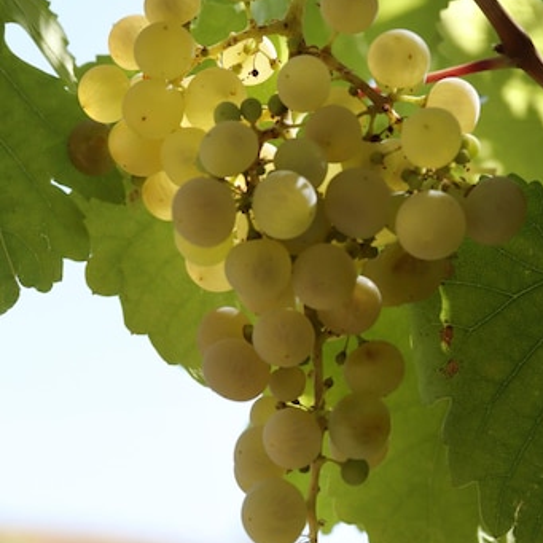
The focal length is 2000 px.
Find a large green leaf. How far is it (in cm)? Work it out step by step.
Position in the image: (145, 277)
Edge pixels: (96, 199), (198, 365)
Apparent size = √((198 - 96)² + (365 - 199)²) = 195 px
Real size ≈ 5.4 cm
Distance from the camera = focal length × real size / apparent size = 2000 × 5.4 / 195 = 55.4 cm
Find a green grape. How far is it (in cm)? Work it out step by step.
Position in the image: (406, 276)
Edge pixels: (365, 273), (451, 276)
Apparent size = √((451 - 365)² + (276 - 273)²) = 86 px
Real size ≈ 2.0 cm
Distance from the camera = focal length × real size / apparent size = 2000 × 2.0 / 86 = 46.5 cm
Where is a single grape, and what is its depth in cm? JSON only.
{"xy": [274, 513], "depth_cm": 47.5}
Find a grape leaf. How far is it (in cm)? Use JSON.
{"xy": [414, 486], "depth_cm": 55.9}
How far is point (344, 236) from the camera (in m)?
0.468
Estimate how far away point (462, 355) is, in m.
0.491
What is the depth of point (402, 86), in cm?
48.9
